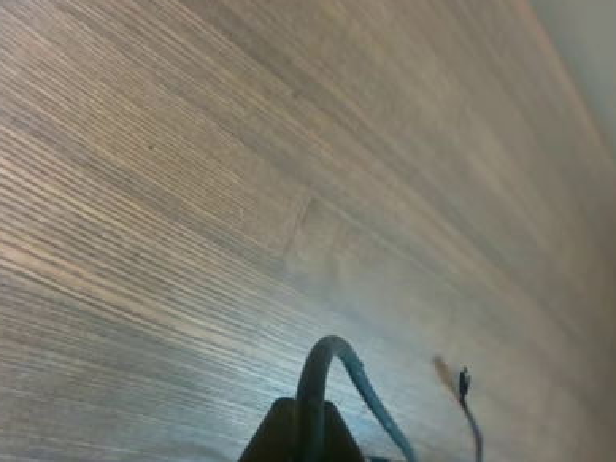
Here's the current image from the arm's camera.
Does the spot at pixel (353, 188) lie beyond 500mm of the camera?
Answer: no
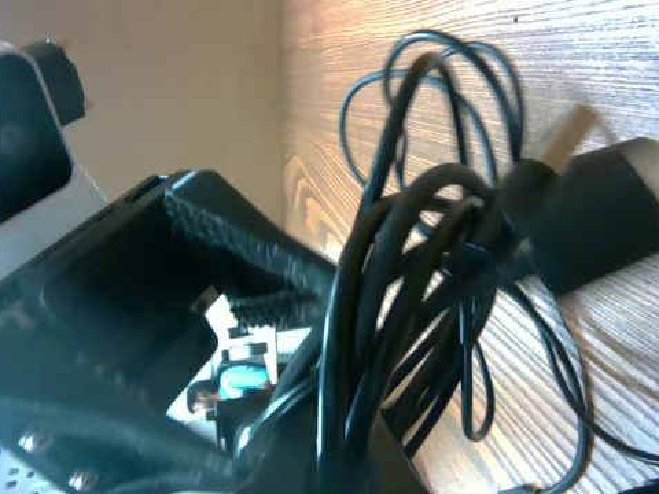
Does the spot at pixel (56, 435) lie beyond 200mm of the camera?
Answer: no
